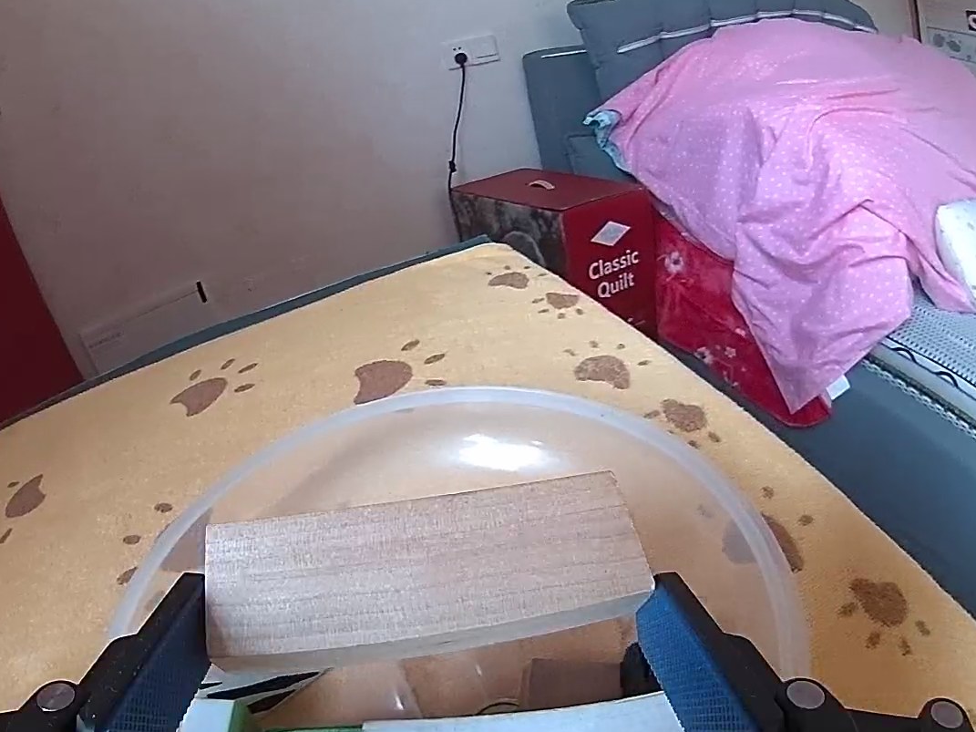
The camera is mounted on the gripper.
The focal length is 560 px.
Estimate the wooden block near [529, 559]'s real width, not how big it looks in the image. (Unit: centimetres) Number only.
3.1
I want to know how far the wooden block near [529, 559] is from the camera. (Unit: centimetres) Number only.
10.8
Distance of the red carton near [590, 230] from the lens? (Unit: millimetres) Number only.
1171
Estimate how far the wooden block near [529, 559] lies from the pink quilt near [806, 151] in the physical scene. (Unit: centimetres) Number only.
105.8
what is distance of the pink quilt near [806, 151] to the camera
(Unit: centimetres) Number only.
76.2
